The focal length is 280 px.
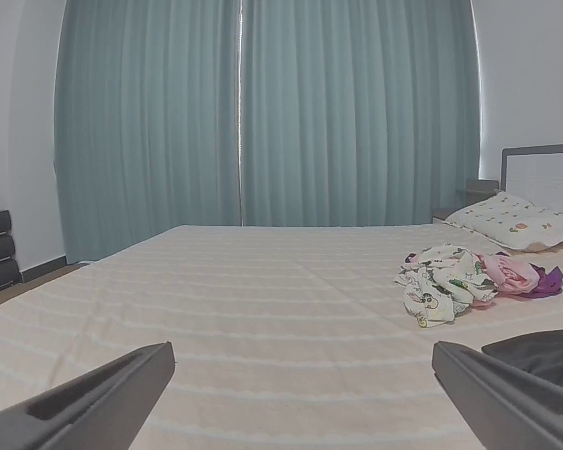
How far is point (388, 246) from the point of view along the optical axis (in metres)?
1.097

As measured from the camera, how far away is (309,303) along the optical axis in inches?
25.71

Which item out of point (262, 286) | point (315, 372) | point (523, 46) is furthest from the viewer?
point (523, 46)

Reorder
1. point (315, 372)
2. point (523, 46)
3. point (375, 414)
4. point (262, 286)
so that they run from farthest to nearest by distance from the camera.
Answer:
point (523, 46) > point (262, 286) > point (315, 372) > point (375, 414)

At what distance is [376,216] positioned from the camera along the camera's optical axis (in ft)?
6.148

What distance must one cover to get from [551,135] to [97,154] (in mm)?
2934

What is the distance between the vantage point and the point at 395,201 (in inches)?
72.62

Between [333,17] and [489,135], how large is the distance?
4.398 ft

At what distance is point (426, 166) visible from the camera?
70.56 inches

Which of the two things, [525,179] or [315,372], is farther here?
[525,179]

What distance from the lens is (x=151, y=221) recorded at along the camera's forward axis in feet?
6.619

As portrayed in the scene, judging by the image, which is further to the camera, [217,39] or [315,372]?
[217,39]

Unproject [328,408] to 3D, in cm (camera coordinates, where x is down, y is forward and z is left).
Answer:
(24.7, 33.9, -5.9)

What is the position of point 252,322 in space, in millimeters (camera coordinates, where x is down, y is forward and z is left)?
(203, 579, 61)

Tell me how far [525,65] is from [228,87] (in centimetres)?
185.2

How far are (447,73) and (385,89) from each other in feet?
1.636

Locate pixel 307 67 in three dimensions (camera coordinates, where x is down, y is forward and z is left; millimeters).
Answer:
(-1046, 1722, -167)

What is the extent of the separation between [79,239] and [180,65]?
5.306 feet

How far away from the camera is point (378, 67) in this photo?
167.6 centimetres

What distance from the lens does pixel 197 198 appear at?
6.408ft

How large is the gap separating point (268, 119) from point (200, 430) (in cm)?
178.7

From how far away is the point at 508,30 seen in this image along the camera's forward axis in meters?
1.172

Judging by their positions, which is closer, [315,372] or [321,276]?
[315,372]
